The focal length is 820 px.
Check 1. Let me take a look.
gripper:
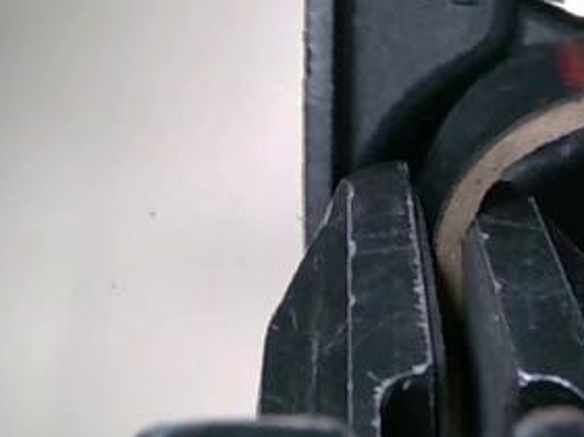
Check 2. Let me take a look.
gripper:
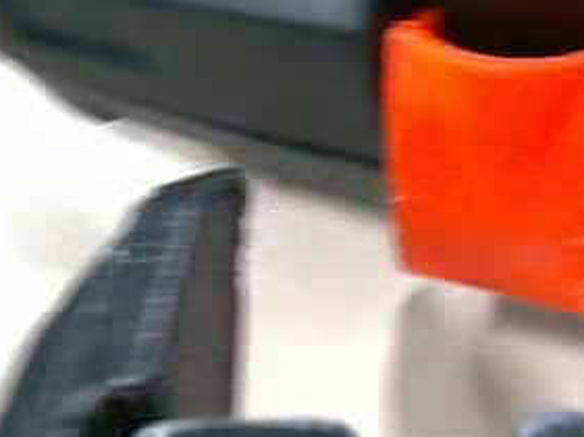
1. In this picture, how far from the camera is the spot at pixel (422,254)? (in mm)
115 mm
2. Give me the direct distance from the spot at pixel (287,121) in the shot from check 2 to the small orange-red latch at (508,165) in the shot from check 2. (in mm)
39 mm
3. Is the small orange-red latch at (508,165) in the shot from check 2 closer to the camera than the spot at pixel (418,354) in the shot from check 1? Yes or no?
no
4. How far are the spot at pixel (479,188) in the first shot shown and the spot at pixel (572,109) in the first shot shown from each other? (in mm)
14 mm
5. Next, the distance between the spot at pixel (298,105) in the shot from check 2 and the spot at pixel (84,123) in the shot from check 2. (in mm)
72 mm
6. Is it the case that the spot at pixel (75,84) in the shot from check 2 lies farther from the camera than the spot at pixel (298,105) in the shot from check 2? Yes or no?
yes
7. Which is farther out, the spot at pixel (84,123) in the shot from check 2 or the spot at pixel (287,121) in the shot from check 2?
the spot at pixel (84,123) in the shot from check 2
